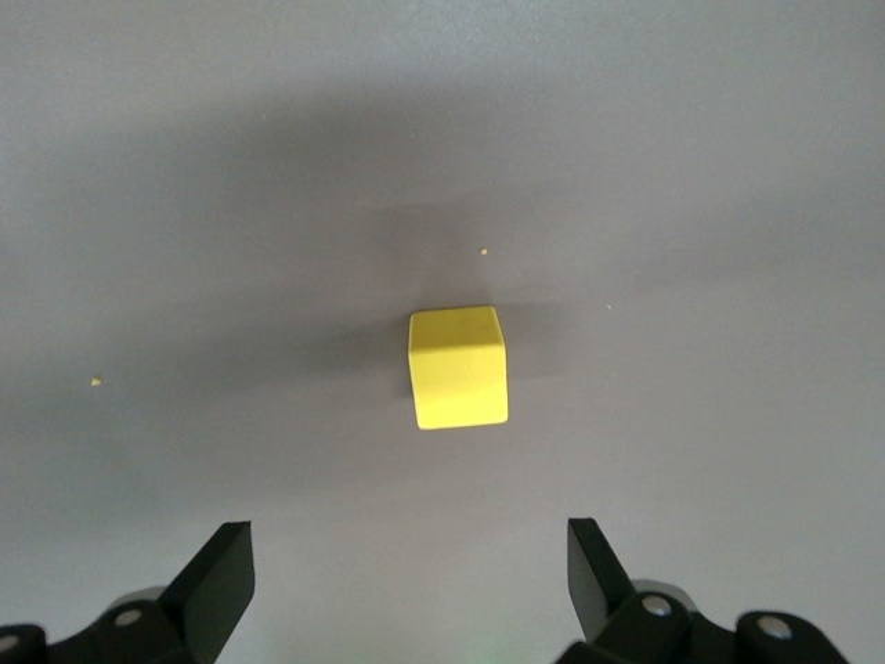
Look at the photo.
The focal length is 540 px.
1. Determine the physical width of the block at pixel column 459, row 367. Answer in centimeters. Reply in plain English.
A gripper closing on the block at pixel column 459, row 367 needs an opening of about 5.0 centimeters.
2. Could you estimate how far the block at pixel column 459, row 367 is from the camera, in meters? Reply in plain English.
Seen from the camera, the block at pixel column 459, row 367 lies at a depth of 0.277 meters.
